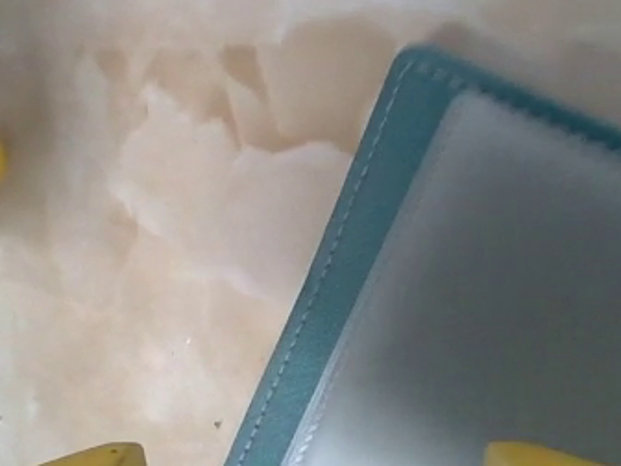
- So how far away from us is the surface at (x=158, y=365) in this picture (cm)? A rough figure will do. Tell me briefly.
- The surface at (x=158, y=365) is at a depth of 16 centimeters.
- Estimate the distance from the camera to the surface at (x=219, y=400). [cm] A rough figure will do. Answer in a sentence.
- The range from the camera to the surface at (x=219, y=400) is 16 centimeters.
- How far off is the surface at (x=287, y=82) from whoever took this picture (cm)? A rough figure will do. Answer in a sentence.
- The camera is separated from the surface at (x=287, y=82) by 14 centimeters.
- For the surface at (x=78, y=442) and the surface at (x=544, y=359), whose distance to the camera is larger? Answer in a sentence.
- Comparing the surface at (x=78, y=442) with the surface at (x=544, y=359), the object at greater depth is the surface at (x=78, y=442).
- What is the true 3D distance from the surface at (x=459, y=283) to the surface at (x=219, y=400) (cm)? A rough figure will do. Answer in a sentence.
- The direct distance between the surface at (x=459, y=283) and the surface at (x=219, y=400) works out to 6 centimeters.
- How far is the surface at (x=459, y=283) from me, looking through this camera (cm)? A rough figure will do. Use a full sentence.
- The distance from the camera to the surface at (x=459, y=283) comes out to 12 centimeters.
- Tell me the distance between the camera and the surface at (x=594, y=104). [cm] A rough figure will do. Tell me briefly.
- The surface at (x=594, y=104) sits 11 centimeters from the camera.
